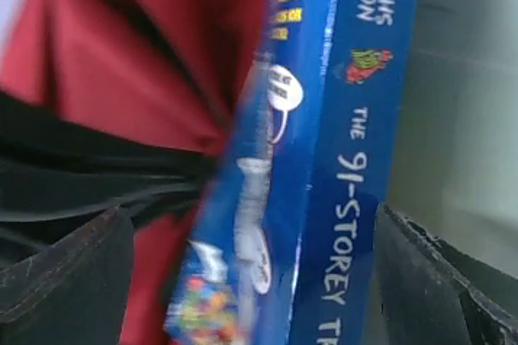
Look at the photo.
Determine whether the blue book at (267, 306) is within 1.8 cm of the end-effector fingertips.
No
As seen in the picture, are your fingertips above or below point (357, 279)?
Above
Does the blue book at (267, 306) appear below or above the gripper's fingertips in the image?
Below
